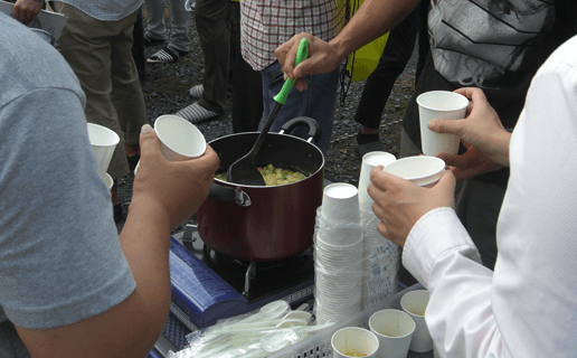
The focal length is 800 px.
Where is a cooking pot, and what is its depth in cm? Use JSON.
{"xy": [265, 205], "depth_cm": 128.6}
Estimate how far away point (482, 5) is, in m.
1.34
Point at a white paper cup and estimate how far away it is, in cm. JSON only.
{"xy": [440, 112], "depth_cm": 123.0}
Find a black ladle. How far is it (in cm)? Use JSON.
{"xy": [247, 162], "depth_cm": 144.0}
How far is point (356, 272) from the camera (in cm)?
120.9
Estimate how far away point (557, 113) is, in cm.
85.7
